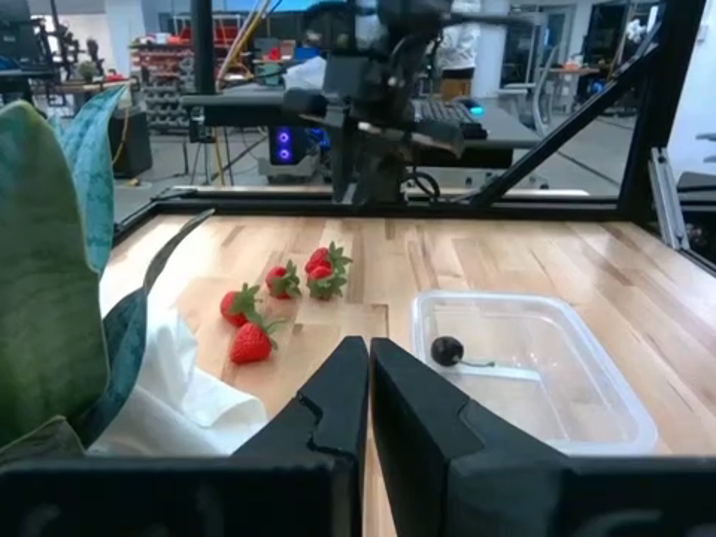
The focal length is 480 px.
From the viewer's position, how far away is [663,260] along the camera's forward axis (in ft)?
2.08

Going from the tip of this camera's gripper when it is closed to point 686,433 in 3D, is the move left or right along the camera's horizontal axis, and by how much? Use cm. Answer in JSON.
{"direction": "right", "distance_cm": 23.1}

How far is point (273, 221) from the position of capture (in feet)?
2.42

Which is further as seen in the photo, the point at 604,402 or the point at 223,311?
the point at 223,311

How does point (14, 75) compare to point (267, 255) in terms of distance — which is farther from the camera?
point (14, 75)

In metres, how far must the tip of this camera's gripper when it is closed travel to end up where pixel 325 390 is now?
0.03

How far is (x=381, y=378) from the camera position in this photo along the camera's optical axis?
8.7cm

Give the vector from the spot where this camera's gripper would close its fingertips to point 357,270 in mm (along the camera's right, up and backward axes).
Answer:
(-4, 17, -475)

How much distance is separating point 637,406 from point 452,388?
0.27m

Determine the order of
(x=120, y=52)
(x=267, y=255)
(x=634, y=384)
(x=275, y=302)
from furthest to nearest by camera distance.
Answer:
1. (x=120, y=52)
2. (x=267, y=255)
3. (x=275, y=302)
4. (x=634, y=384)

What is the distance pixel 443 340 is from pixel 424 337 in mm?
18

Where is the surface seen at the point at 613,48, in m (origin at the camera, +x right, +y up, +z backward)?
(2.286, 1.975, -4.493)

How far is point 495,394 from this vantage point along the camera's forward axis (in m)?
0.38

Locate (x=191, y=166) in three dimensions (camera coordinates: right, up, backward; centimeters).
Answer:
(-145.7, 89.1, -412.6)

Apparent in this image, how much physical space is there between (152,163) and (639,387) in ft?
14.50

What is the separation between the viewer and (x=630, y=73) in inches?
27.70

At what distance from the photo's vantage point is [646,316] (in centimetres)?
50.1

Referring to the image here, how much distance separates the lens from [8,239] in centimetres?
7.8

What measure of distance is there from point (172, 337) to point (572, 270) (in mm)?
510

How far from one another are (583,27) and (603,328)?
485.1cm

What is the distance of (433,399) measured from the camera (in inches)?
2.94

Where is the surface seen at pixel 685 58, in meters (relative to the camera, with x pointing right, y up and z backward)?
(0.438, 0.281, -0.678)

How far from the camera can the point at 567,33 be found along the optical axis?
4438mm

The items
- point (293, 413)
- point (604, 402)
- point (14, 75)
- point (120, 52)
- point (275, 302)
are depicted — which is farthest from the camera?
point (120, 52)

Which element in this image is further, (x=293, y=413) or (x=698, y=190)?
(x=698, y=190)

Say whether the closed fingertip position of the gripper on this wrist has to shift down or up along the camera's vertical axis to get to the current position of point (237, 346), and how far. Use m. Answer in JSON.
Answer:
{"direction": "down", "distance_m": 0.047}

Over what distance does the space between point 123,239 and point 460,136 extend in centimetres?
47.4
